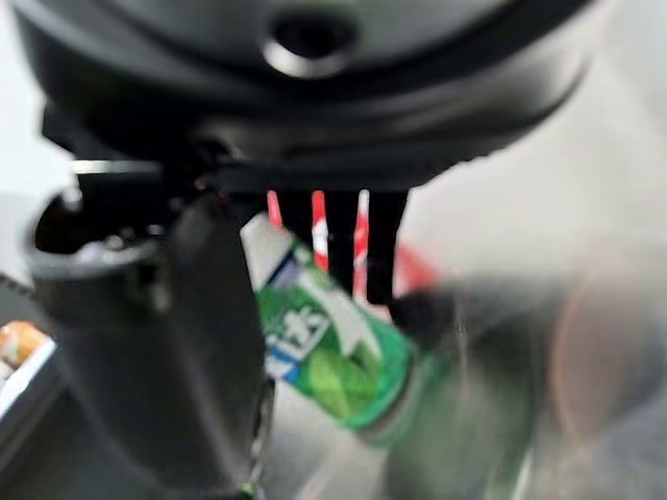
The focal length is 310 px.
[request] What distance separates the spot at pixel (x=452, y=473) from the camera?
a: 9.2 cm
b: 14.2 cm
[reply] a: 9.2 cm
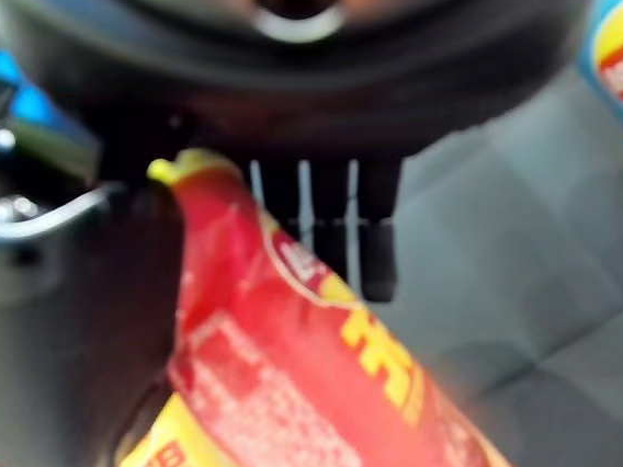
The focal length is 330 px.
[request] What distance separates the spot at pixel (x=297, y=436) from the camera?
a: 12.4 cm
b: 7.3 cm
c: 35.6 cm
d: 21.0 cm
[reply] b: 7.3 cm
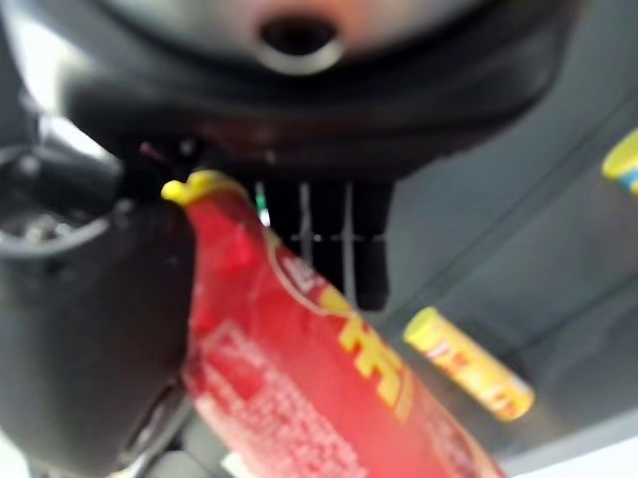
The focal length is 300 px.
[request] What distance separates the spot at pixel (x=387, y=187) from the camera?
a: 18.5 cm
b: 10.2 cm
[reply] b: 10.2 cm
